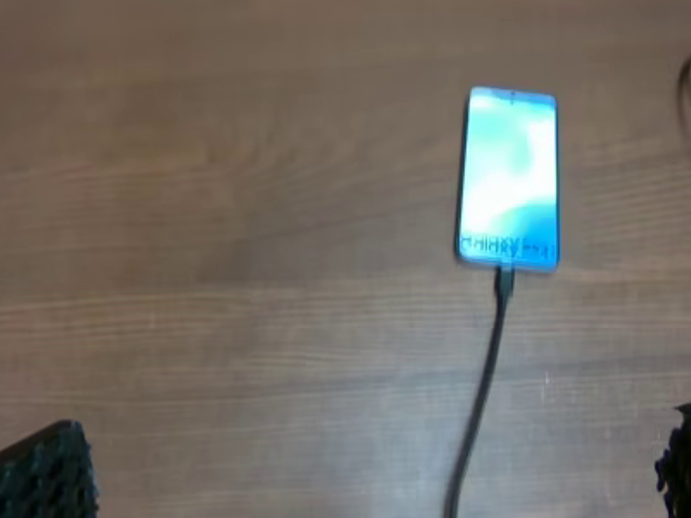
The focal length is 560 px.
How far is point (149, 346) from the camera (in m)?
0.384
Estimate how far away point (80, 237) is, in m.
0.421
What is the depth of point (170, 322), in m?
0.392
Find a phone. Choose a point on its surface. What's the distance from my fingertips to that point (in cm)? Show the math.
Where the fingertips would meet: pixel (357, 451), depth ≈ 9.5 cm
Phone: pixel (508, 209), depth ≈ 42.6 cm
Forward = object depth - fingertip depth = 42.6 - 9.5 = 33.1 cm
Right of the fingertips ≈ 11.1 cm
Down from the fingertips ≈ -6.7 cm
Distance = √(forward² + right² + down²) = √(33.1² + 11.1² + (-6.7)²) = 35.5 cm
